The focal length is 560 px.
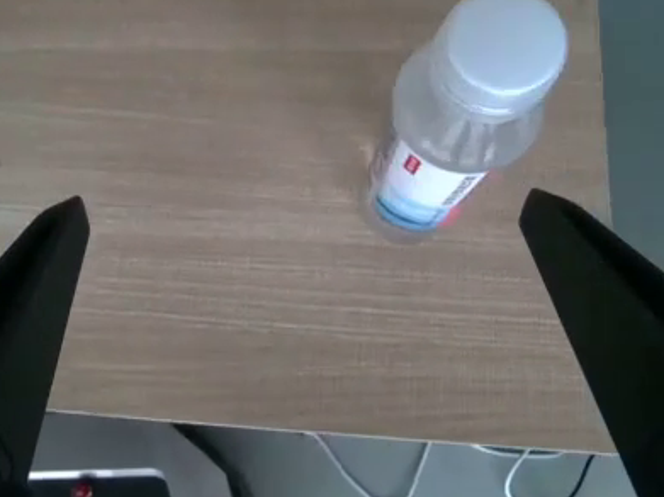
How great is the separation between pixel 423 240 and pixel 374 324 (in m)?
0.063

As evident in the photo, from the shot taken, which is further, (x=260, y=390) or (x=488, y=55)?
(x=260, y=390)

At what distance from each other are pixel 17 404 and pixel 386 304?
296mm

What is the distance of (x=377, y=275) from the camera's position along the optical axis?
36.7 centimetres

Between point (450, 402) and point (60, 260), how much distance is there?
0.982ft

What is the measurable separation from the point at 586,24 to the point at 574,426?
271 mm

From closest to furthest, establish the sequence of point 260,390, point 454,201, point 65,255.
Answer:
point 65,255
point 454,201
point 260,390

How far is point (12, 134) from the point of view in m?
0.372

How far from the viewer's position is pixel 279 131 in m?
0.381

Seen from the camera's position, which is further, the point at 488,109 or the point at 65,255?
the point at 488,109

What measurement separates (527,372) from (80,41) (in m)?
0.384

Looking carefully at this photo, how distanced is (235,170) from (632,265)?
0.997ft

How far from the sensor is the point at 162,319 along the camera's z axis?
35.4 centimetres

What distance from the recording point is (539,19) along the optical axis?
18.0 cm

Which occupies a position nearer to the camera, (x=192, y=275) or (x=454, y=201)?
(x=454, y=201)

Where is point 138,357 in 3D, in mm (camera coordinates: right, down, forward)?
(-126, 71, 348)

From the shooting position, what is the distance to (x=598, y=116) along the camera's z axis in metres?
0.399

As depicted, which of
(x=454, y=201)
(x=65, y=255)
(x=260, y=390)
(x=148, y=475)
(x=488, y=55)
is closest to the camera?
(x=65, y=255)

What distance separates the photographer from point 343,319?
1.183ft

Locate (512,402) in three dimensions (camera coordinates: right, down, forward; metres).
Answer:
(0.109, 0.095, 0.358)

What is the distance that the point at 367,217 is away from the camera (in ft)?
1.224

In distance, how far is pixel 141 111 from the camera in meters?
0.380

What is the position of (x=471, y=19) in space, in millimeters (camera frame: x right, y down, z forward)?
(43, -72, 180)
